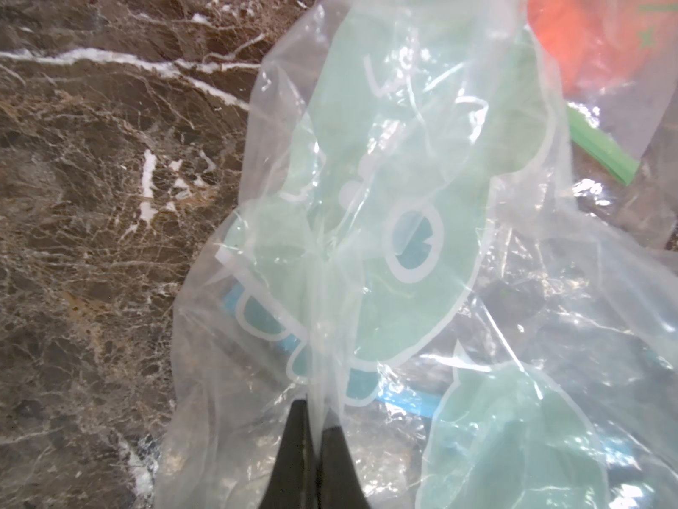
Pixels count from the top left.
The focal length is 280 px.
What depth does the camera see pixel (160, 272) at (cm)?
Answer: 14.2 centimeters or so.
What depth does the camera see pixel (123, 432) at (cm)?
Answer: 12.6 centimeters or so.
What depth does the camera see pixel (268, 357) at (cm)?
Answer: 14.6 centimeters or so.
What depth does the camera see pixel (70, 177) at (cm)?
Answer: 13.7 centimeters or so.
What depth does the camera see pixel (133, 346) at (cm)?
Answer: 13.3 centimeters or so.
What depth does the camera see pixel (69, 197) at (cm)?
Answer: 13.5 centimeters or so.
